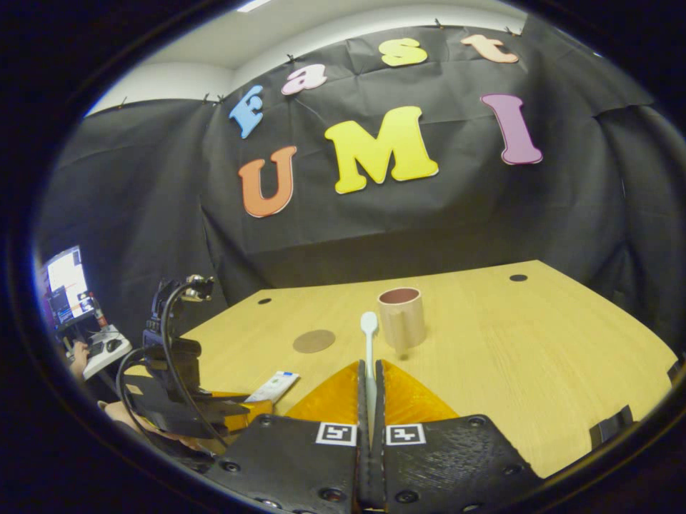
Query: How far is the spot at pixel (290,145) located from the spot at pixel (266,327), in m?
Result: 0.744m
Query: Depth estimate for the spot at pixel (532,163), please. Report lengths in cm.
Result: 47.0cm
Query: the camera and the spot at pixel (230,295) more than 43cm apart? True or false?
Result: true
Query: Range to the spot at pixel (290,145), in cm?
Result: 79.4cm
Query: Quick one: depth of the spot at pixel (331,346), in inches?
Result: 16.4in
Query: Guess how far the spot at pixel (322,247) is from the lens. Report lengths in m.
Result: 0.813m
